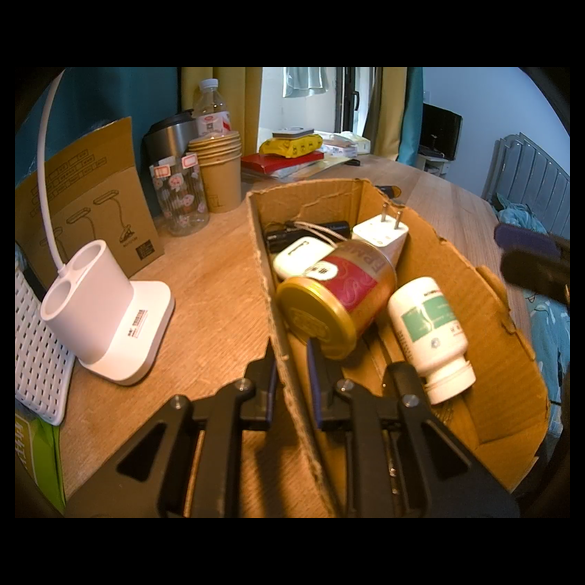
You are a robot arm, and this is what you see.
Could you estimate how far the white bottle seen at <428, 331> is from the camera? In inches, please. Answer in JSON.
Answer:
{"answer_in": 4.1}
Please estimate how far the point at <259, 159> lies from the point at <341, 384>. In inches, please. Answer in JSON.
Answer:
{"answer_in": 16.6}
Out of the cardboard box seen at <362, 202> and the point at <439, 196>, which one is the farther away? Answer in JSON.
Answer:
{"answer": "point at <439, 196>"}
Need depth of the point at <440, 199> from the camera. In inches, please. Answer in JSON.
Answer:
{"answer_in": 13.5}
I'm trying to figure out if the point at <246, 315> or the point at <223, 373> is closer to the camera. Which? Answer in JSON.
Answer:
{"answer": "point at <223, 373>"}
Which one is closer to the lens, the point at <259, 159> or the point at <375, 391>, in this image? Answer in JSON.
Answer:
{"answer": "point at <375, 391>"}
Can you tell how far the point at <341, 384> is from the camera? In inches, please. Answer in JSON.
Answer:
{"answer_in": 3.0}
